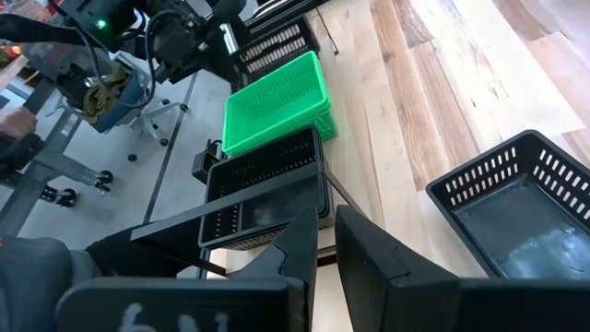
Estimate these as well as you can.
Farther one, the spot at pixel [64, 214] or the spot at pixel [517, 109]?
Answer:
the spot at pixel [64, 214]
Depth of the spot at pixel [320, 112] from the viewer?
Answer:
357 mm
Camera-to-spot at pixel [453, 112] range?
Answer:
388 mm
How far is the spot at pixel [317, 122] from where the picture was taken?
Answer:
370 mm
Please compute the straight-line distance between the spot at pixel [362, 291] and the spot at pixel [453, 112].
Answer:
376 mm
Camera-to-spot at pixel [362, 291] range?
Answer:
76 mm
I'd like the distance from the camera to the spot at pixel [233, 223].
Answer:
382 mm
